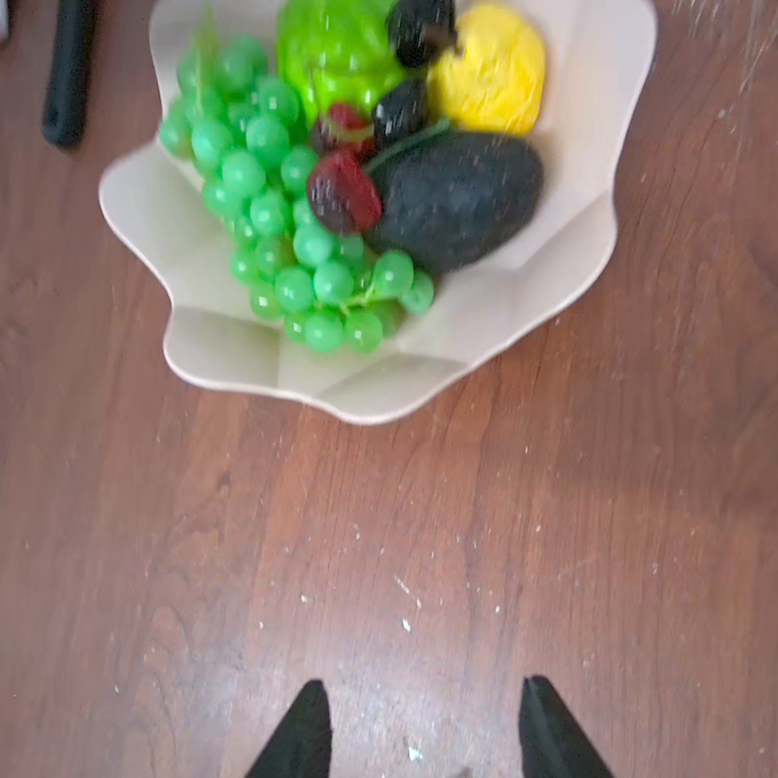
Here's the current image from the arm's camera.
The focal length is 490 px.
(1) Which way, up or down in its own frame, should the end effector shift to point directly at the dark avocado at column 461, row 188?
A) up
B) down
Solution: A
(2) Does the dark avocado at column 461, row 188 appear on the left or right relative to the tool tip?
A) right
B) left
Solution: A
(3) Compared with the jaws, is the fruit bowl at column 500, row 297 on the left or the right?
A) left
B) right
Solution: B
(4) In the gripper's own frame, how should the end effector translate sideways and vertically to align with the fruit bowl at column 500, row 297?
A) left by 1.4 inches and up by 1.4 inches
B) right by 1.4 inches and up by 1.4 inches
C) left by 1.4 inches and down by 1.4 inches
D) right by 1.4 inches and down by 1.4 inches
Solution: B
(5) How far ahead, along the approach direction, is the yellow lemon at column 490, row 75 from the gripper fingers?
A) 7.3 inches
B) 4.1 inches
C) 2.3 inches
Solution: A
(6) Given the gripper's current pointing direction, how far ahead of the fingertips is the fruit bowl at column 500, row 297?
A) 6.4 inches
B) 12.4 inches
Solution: A
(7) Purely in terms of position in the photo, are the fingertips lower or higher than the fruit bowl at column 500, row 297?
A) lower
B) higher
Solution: A
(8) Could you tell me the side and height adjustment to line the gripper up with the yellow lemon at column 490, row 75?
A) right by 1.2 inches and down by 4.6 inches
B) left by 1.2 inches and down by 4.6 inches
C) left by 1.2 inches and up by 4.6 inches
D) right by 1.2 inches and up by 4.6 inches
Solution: D
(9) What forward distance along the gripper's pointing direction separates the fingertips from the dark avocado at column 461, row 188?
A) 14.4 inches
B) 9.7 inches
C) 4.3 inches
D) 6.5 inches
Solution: D
